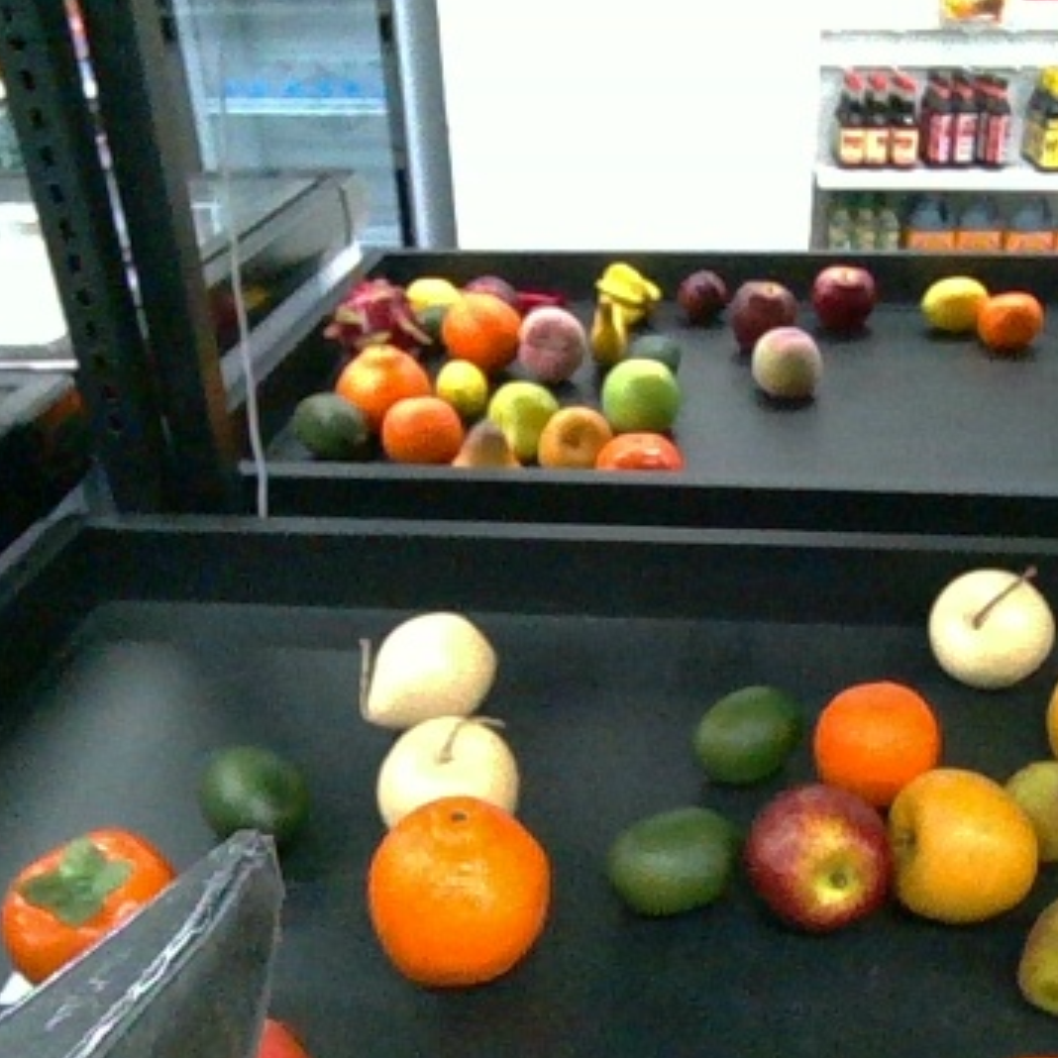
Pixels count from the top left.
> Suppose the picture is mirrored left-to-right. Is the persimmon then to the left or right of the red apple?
right
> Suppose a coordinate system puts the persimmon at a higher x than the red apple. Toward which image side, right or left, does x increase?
left
